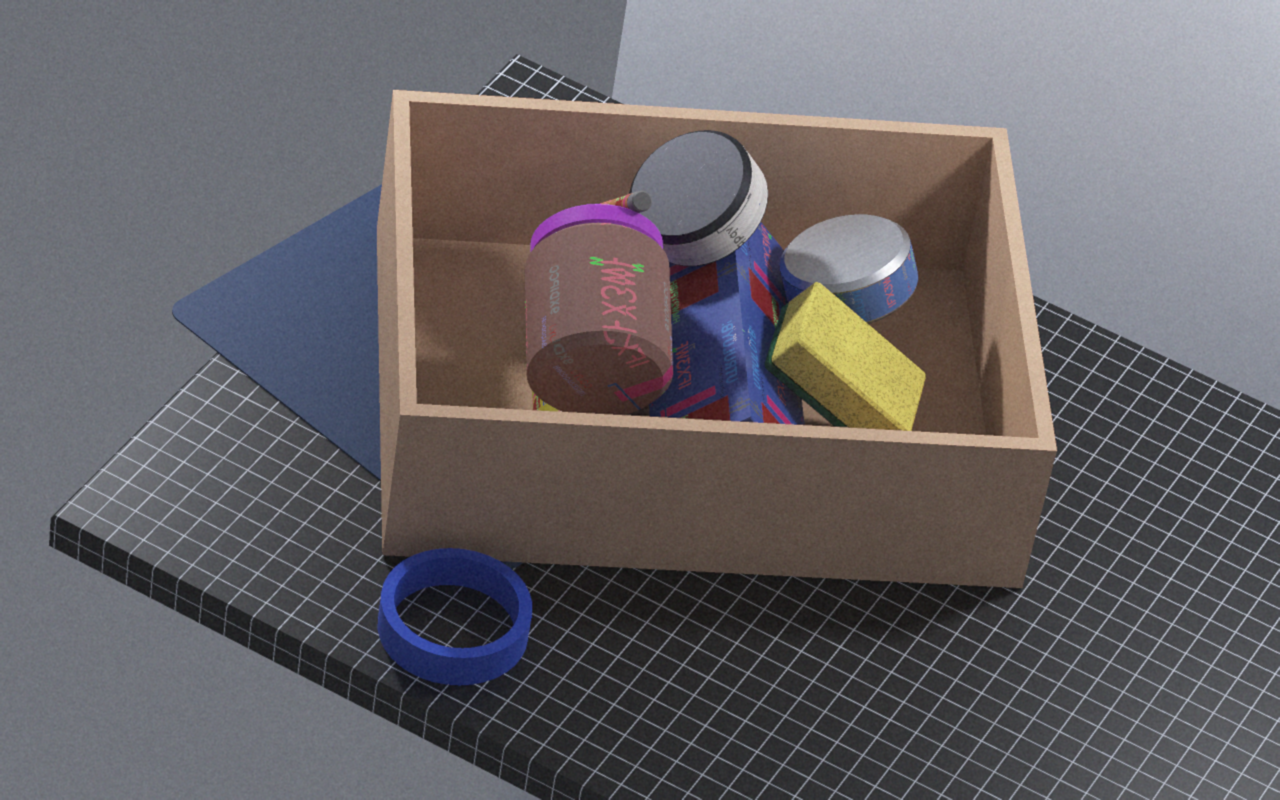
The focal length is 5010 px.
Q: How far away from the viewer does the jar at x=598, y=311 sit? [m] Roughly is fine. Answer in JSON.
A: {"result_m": 3.0}
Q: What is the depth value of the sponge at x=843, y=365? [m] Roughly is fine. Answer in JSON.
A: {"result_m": 3.1}
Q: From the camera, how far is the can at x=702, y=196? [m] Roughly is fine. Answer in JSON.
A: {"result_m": 3.2}
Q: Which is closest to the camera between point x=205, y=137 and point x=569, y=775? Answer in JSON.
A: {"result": "point x=569, y=775"}
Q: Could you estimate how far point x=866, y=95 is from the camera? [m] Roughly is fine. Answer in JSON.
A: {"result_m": 3.6}
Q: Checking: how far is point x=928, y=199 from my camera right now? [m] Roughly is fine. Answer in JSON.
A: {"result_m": 3.3}
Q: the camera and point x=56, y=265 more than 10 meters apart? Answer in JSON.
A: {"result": false}
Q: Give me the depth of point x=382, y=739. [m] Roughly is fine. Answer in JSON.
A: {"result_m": 4.0}
